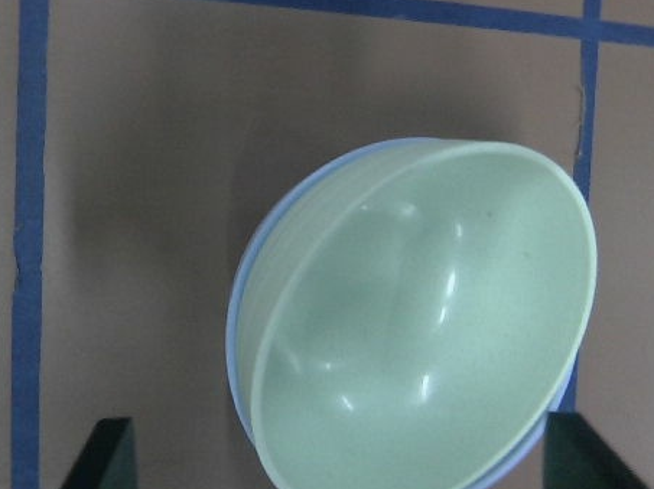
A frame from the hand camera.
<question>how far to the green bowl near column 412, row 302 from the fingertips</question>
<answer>Around 0.127 m.</answer>
